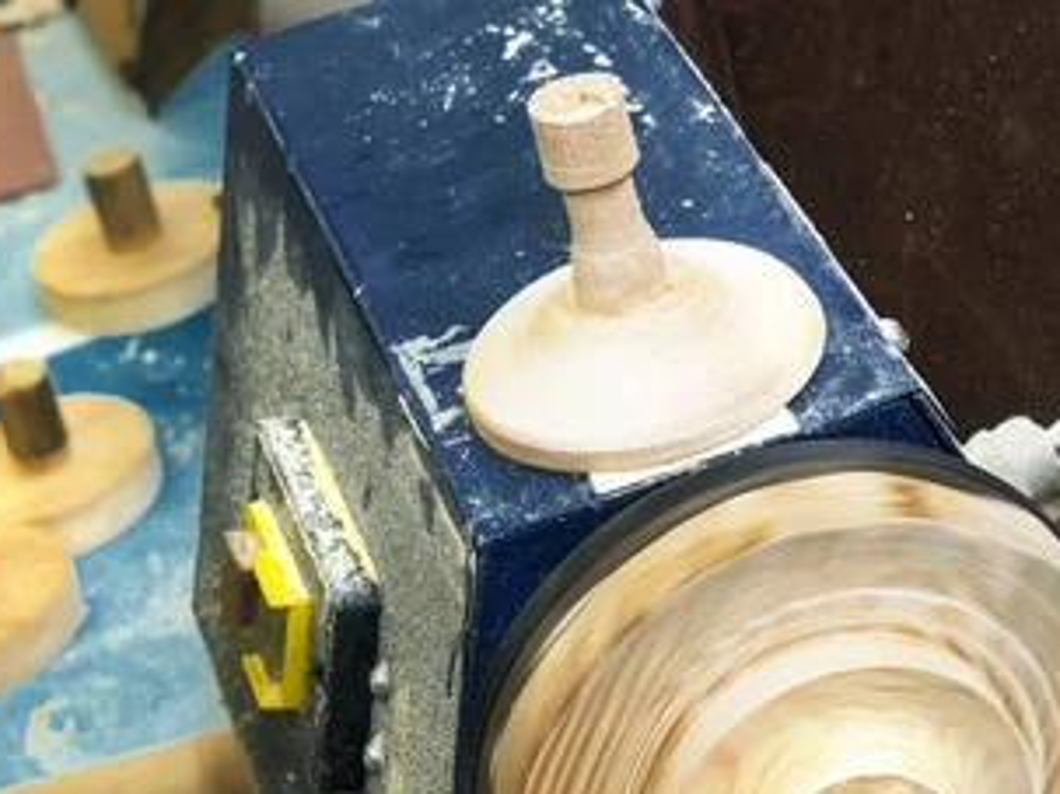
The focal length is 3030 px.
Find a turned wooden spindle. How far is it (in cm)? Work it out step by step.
Pixel: (631, 320)
Endpoints: (557, 78), (676, 459)
Size in the image = sqrt((676 - 557)^2 + (459 - 78)^2) = 399 px
Actual size ≈ 12.4 cm
Distance = focal length * actual size / size in the image = 3030 * 12.4 / 399 = 94.2 cm
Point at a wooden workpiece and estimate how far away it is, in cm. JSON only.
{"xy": [823, 708], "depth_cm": 92.4}
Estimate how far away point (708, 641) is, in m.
0.91
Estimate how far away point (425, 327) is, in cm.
100.6
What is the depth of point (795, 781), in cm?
92.8
